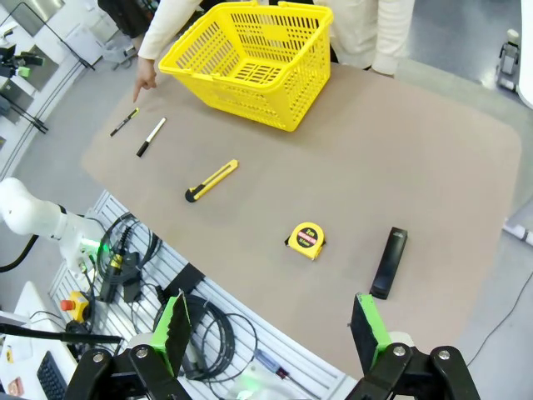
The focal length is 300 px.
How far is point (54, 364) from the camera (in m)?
0.732
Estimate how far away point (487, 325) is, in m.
1.055
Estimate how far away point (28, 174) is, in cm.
284.6
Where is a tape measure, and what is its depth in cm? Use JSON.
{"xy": [306, 239], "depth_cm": 53.6}
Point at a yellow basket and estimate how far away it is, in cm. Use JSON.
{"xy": [254, 60], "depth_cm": 78.3}
